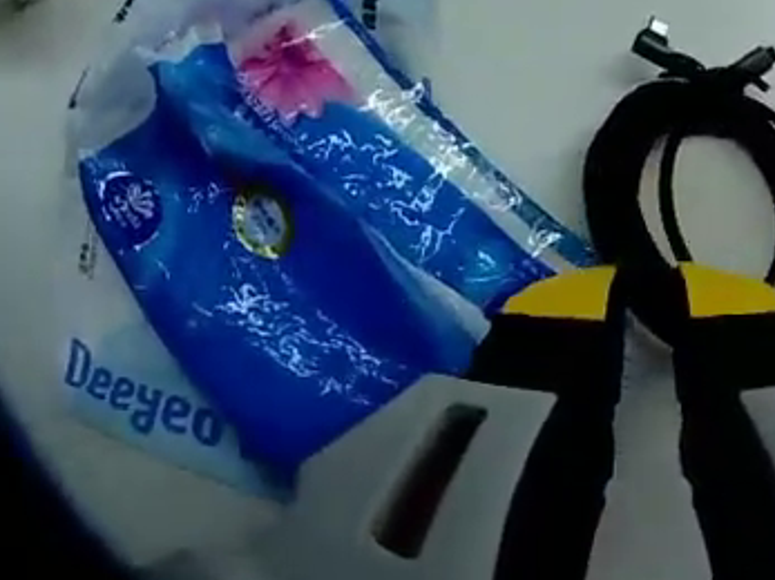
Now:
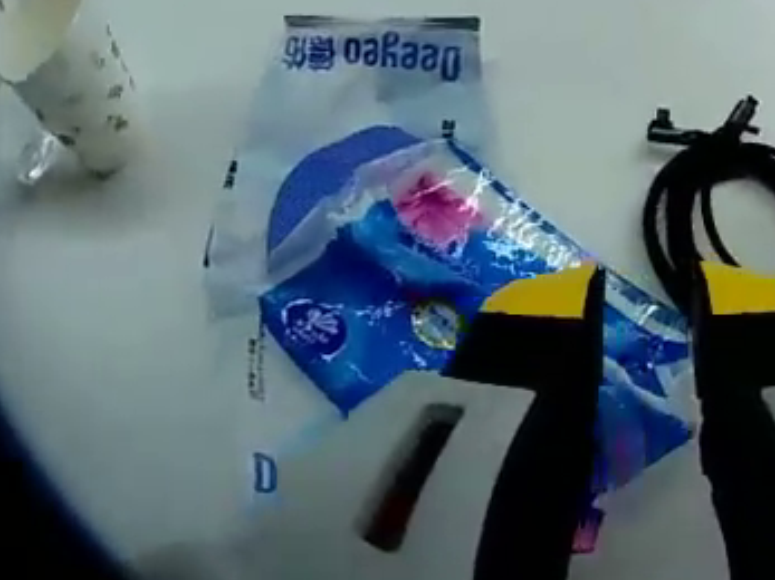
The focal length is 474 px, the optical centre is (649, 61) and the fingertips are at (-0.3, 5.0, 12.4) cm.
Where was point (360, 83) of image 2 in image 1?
out of view
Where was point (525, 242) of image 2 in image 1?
[396, 124]
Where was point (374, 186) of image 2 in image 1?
[205, 23]
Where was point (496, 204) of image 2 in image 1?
[370, 72]
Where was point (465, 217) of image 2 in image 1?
[326, 84]
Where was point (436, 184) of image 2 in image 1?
[299, 36]
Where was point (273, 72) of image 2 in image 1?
out of view
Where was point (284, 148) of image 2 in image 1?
out of view
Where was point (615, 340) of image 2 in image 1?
[498, 271]
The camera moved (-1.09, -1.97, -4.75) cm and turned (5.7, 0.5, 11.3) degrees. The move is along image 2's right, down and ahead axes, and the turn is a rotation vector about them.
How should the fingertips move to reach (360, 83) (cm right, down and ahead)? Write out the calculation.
In image 1: out of view, so can't triangulate
Estimated depth ≈ 18.2 cm
Right of the camera ≈ -12.8 cm
Down from the camera ≈ 1.0 cm
Offset = (right, down, depth) - fingertips = (-12.8, 1.0, 18.2) - (-0.3, 5.0, 12.4) = (-12.5, -4.0, 5.8) cm
Would closing now pinch that exact spot? no
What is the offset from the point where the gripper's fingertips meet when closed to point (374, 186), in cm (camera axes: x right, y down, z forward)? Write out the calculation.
In image 1: (205, 23)
Lens distortion: too large to triangulate
Estimated depth ≈ 13.6 cm
Right of the camera ≈ -9.3 cm
Down from the camera ≈ 4.2 cm
Offset = (right, down, depth) - fingertips = (-9.3, 4.2, 13.6) - (-0.3, 5.0, 12.4) = (-9.0, -0.8, 1.2) cm
Would closing now pinch that exact spot? no
